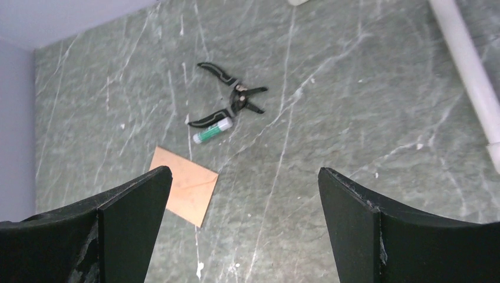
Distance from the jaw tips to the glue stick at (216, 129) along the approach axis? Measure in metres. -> 0.248 m forward.
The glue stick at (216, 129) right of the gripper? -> no
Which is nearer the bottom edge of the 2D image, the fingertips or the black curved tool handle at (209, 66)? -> The fingertips are closer to the bottom edge than the black curved tool handle at (209, 66).
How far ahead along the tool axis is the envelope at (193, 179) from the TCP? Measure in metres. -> The envelope at (193, 179) is 0.188 m ahead.
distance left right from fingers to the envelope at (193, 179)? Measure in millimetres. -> It's 117 mm left.
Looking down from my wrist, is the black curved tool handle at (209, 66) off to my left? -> yes
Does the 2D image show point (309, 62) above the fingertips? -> Yes.
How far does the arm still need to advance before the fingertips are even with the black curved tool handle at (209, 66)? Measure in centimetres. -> It's 36.2 cm.
